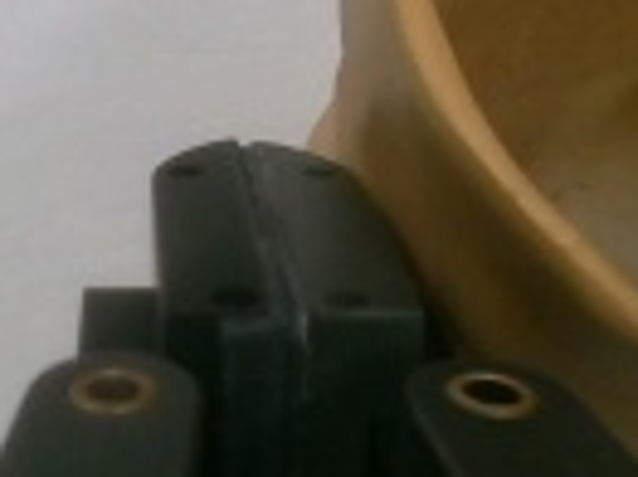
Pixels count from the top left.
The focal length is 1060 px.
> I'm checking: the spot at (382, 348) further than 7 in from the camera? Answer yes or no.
No
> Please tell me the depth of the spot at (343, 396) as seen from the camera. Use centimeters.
8.9 cm
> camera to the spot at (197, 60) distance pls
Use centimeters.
15.9 cm
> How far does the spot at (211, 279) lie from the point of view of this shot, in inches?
3.7 in
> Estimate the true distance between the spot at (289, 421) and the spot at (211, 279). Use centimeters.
1.4 cm
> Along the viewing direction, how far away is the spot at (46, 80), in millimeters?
155 mm
